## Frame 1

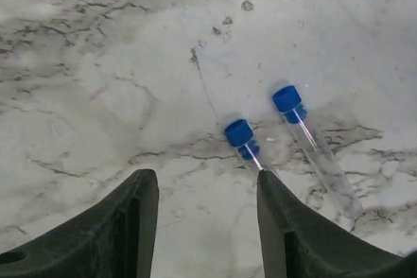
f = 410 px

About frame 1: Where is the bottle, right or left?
right

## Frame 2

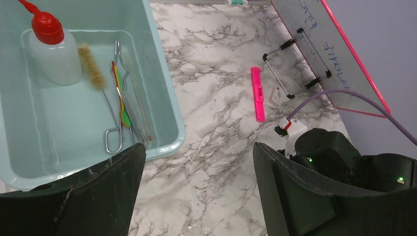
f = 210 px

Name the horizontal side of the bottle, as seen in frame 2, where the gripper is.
right

